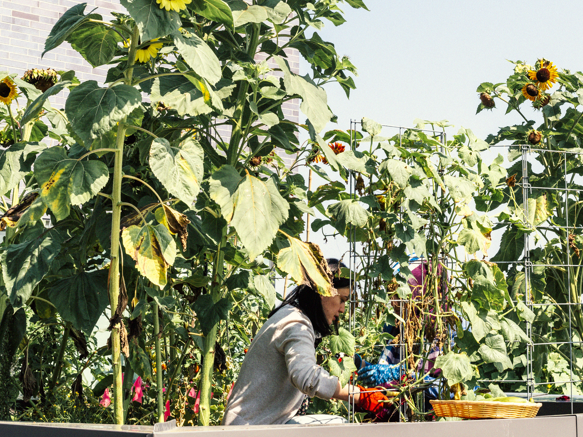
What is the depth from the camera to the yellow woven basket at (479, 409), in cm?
344.9
